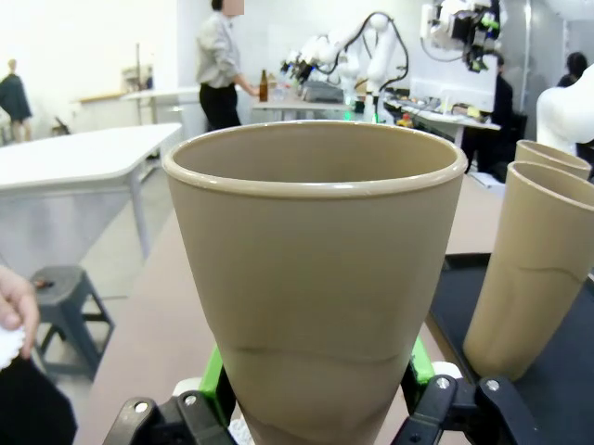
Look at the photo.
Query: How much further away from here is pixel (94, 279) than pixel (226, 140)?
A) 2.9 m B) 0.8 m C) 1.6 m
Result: C)
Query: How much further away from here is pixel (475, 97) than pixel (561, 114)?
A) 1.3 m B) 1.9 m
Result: A)
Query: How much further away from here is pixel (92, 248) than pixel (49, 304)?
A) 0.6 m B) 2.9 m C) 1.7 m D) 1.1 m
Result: D)
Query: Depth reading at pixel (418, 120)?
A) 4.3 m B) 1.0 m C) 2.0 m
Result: C)
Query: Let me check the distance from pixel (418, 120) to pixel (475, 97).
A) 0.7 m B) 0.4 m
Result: B)
